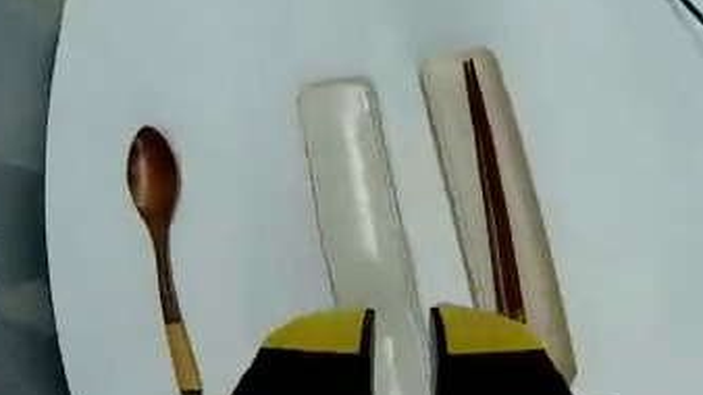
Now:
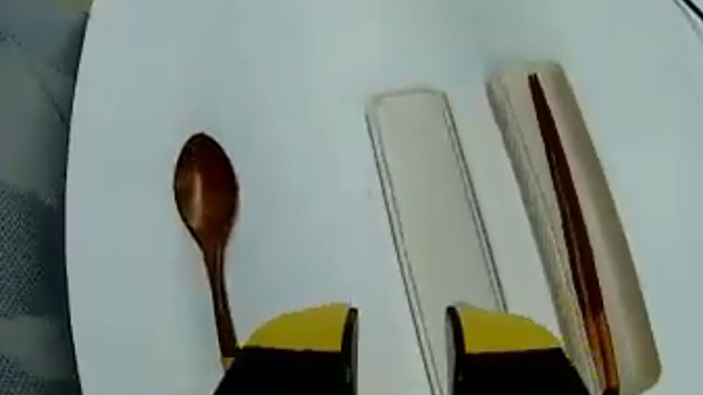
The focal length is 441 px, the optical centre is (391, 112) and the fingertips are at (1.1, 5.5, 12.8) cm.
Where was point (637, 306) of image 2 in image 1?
[556, 302]
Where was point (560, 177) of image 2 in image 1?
[487, 168]
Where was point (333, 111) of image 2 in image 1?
[269, 101]
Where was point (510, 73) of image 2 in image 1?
[443, 61]
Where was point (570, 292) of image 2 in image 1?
[489, 284]
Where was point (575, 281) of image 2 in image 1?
[494, 274]
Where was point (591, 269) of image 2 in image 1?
[511, 262]
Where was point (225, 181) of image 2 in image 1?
[169, 170]
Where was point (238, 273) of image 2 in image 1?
[180, 251]
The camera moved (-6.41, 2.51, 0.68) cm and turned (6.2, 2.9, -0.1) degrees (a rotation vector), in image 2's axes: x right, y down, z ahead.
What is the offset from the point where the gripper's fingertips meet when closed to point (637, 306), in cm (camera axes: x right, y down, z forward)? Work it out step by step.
Match in image 1: (556, 302)
Lens distortion: too large to triangulate
Estimated depth ≈ 23.0 cm
Right of the camera ≈ 15.7 cm
Down from the camera ≈ 12.4 cm
From the fingertips = (right, down, depth) - fingertips = (15.7, 12.4, 23.0) - (1.1, 5.5, 12.8) = (14.6, 6.9, 10.2) cm
Between the fingers? no
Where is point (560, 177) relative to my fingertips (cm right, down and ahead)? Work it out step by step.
Match in image 1: (487, 168)
Lens distortion: too large to triangulate
Estimated depth ≈ 27.6 cm
Right of the camera ≈ 11.2 cm
Down from the camera ≈ 4.3 cm
From the fingertips = (right, down, depth) - fingertips = (11.2, 4.3, 27.6) - (1.1, 5.5, 12.8) = (10.1, -1.2, 14.8) cm
Between the fingers? no
